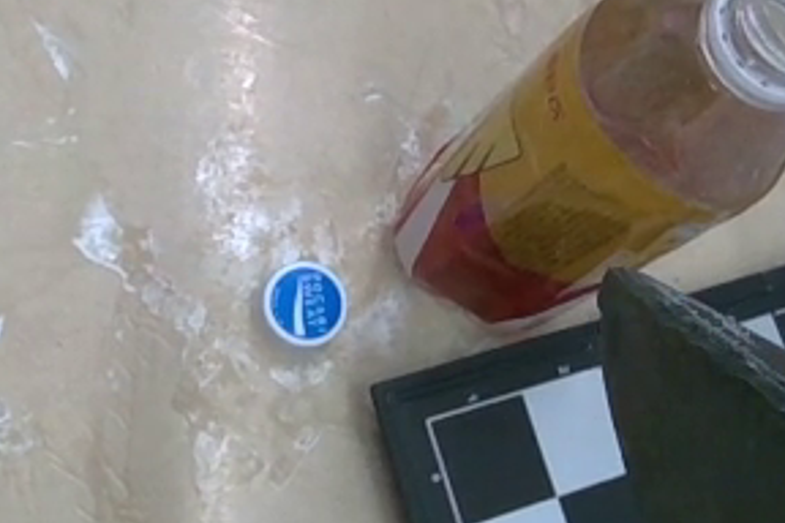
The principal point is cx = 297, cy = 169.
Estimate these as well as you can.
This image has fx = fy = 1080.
In the camera's frame, with x right, y down, z forward, what is the (x, y, z) position of the bottle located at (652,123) in metres? -> (0.084, -0.011, 0.254)
